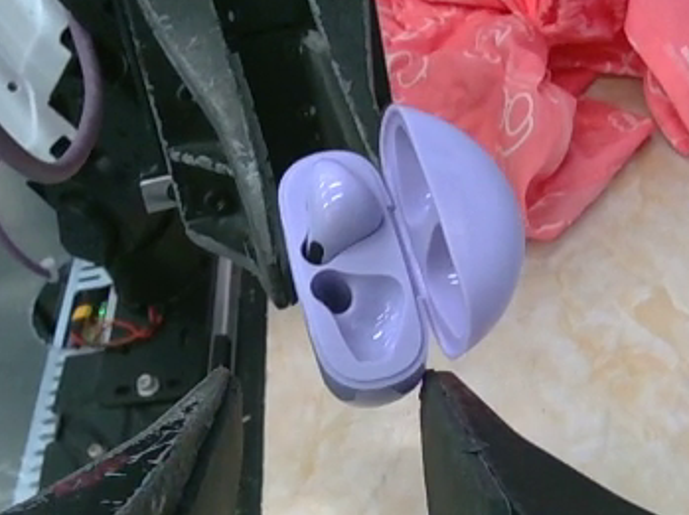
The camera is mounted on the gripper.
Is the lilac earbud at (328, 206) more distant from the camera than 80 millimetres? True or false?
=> True
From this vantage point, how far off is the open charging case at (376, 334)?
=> 137 millimetres
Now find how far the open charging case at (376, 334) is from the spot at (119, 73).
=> 243 millimetres
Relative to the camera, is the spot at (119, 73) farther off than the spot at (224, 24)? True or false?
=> True
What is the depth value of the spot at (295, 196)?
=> 144 millimetres
